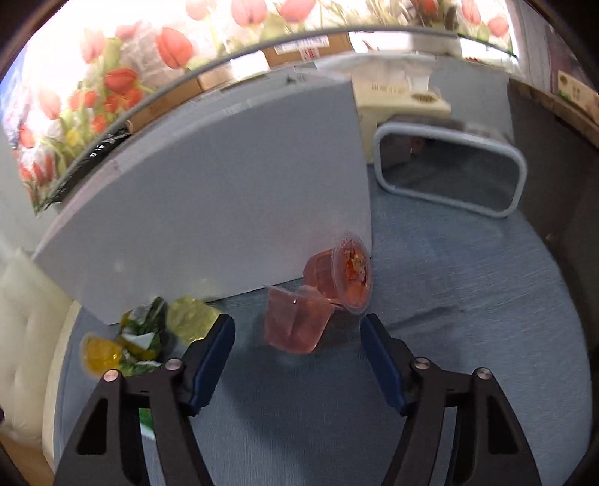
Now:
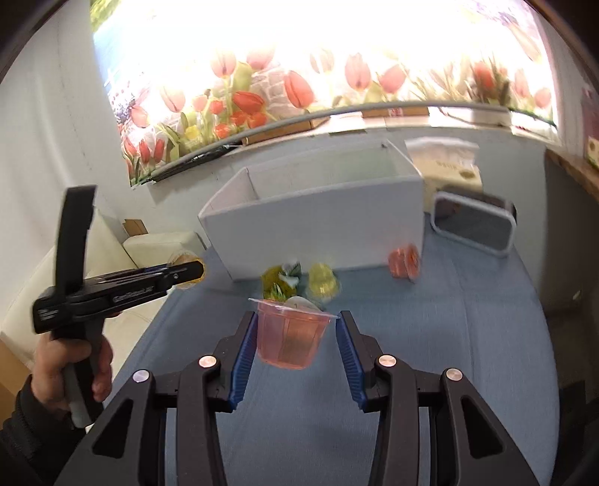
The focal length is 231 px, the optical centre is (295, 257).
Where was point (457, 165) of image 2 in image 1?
[405, 87]
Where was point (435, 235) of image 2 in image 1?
[388, 196]
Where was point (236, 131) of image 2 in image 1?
[112, 120]
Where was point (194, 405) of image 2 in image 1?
on the gripper
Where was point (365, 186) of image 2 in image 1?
[209, 128]
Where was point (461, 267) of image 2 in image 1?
[444, 250]
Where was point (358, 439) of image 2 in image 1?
out of view
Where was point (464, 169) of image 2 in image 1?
[416, 92]
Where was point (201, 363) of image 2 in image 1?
on the gripper
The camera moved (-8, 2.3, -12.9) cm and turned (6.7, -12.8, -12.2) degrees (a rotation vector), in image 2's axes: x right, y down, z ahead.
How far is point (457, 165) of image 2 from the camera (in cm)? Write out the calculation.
Match in image 1: (405, 87)
Lens distortion: too large to triangulate
Depth ≈ 29.1 cm
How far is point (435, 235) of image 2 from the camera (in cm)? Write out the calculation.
Match in image 1: (388, 196)
Lens distortion: too large to triangulate
Depth ≈ 30.5 cm
